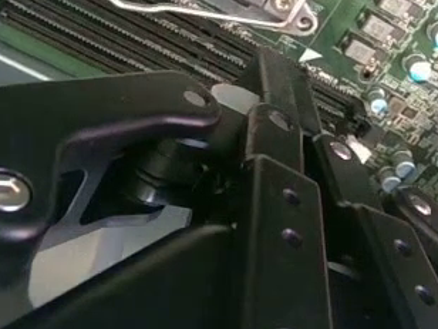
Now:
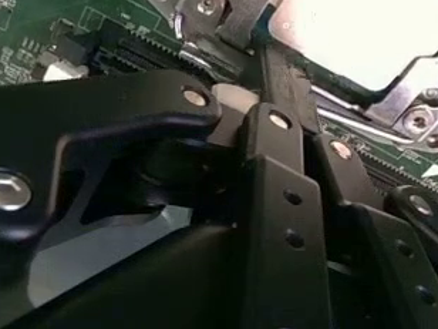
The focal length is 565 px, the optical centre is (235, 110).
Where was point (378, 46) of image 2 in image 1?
out of view
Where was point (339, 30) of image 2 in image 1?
out of view
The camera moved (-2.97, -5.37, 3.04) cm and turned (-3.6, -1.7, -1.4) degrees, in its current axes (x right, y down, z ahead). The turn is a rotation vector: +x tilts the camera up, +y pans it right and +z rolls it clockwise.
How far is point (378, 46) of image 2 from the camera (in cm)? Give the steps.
In image 1: out of view, so can't triangulate
Depth by eye ~ 15.1 cm
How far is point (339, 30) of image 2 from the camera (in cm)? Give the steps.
In image 1: out of view, so can't triangulate
Depth by eye ~ 14.9 cm
